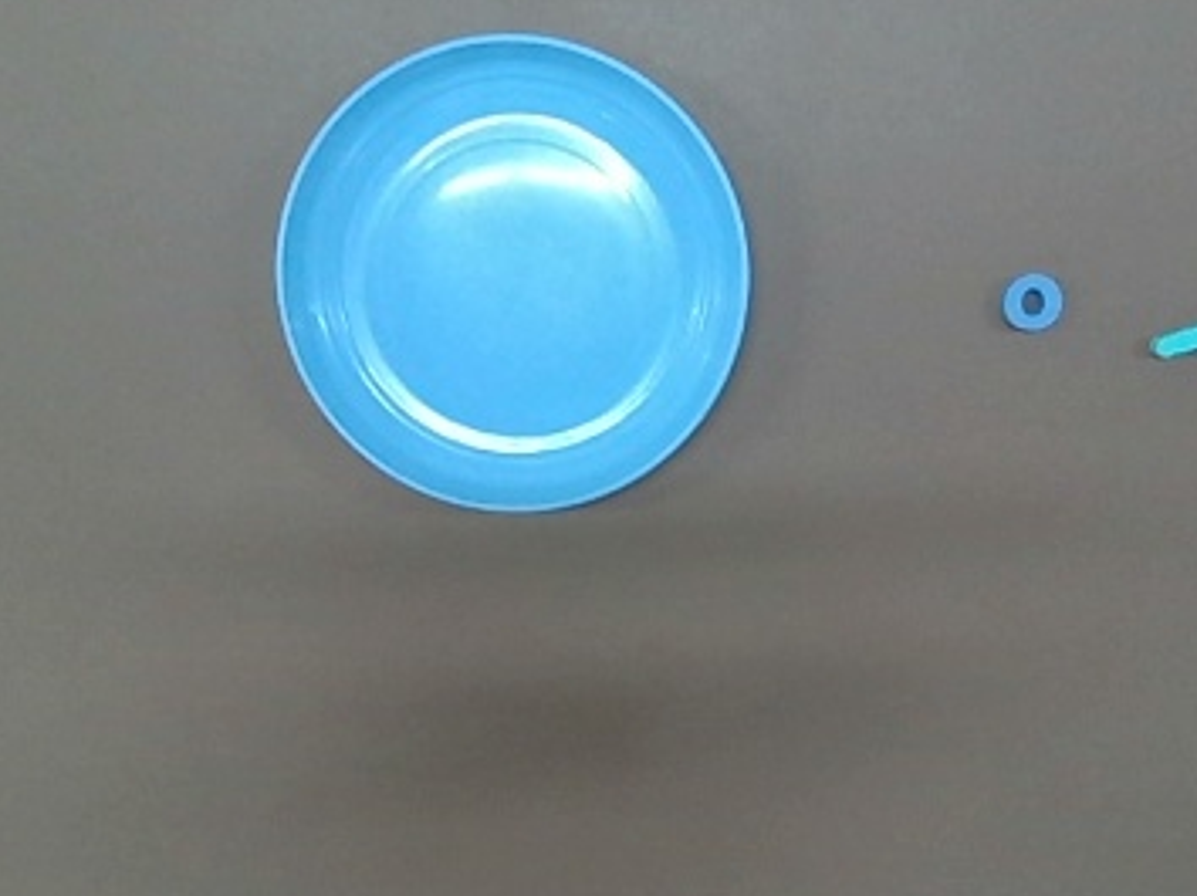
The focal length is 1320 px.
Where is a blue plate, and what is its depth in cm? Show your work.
Location: (512, 251)
Endpoints: (513, 35), (513, 508)
Span in pixels = 508 - 35 = 473 px
Actual span ~ 19.7 cm
Distance = focal length * actual span / span in pixels = 1320 * 19.7 / 473 = 55.0 cm
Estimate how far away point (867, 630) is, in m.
0.599
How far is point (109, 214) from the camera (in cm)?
56.5
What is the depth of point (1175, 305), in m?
0.572
